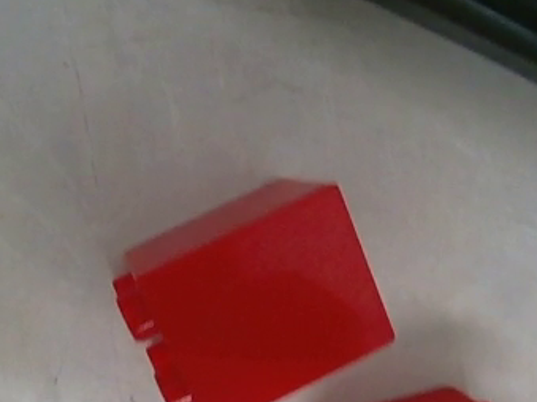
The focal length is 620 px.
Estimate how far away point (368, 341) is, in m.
0.113
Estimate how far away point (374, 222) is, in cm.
14.2
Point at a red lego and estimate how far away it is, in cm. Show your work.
Location: (255, 299)
Edge pixels: (147, 352), (359, 246)
Span in pixels = √((359 - 147)² + (352 - 246)²) = 237 px
Real span ≈ 4.4 cm
Distance = focal length × real span / span in pixels = 620 × 4.4 / 237 = 11.5 cm
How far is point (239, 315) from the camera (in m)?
0.107
